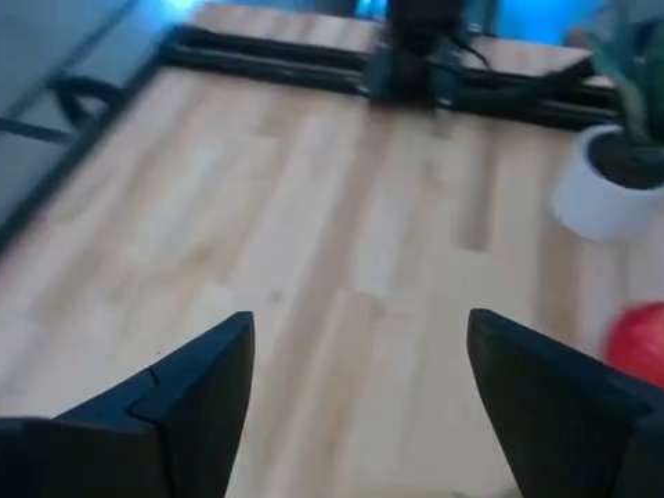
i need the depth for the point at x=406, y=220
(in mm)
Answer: 489mm
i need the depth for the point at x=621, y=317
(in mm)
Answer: 365mm
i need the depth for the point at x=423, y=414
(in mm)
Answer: 370mm
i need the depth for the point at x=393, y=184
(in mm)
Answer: 519mm
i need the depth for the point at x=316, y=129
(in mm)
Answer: 579mm
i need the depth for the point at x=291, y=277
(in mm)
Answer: 449mm
